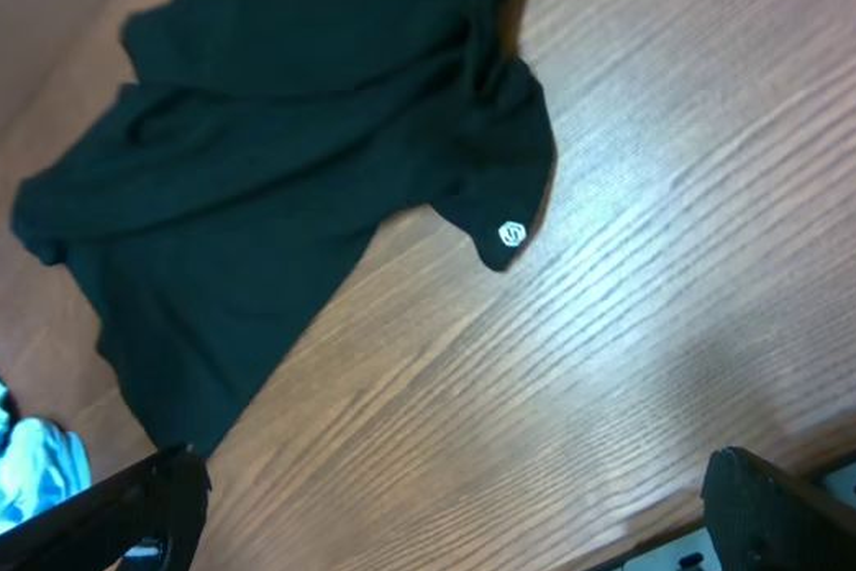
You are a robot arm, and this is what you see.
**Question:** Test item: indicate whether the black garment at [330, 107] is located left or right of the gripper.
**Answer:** left

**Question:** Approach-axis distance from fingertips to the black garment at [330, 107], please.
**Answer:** 40 cm

